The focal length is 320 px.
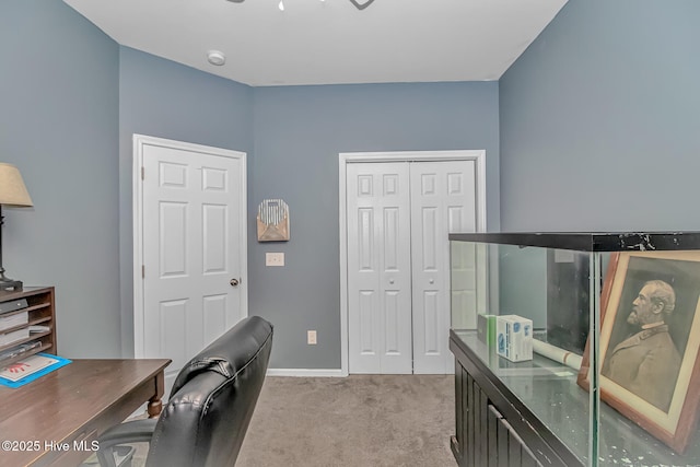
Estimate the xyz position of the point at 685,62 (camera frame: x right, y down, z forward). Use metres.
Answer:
(1.27, -0.65, 1.22)

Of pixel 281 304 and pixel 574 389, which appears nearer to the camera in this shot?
pixel 574 389

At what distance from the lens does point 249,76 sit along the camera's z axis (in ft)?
9.16

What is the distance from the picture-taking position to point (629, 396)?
985mm

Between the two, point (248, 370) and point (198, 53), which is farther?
point (198, 53)

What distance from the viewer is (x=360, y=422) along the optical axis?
2.28 m

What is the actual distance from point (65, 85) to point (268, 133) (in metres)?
1.44

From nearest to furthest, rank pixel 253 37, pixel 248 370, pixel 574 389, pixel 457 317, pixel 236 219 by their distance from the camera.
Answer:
pixel 248 370, pixel 574 389, pixel 457 317, pixel 253 37, pixel 236 219

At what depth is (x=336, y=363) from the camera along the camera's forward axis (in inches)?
118

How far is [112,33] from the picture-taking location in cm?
224

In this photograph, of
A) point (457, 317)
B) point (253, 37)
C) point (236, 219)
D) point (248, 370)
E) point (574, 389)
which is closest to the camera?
point (248, 370)

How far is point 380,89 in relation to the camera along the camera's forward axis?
2967 mm

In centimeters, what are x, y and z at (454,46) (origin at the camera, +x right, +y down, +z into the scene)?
(77, -139, 238)

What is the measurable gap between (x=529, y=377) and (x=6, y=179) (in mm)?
2268

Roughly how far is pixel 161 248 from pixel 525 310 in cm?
252

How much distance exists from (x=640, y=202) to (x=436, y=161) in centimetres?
172

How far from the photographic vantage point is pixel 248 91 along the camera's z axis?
9.77 feet

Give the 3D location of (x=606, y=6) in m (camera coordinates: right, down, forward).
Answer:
(1.28, -1.13, 1.60)

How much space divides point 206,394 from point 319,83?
2819mm

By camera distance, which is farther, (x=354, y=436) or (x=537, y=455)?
(x=354, y=436)

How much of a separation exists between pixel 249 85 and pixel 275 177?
0.87 metres

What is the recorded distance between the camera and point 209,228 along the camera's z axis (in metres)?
2.75

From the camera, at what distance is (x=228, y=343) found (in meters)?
0.90
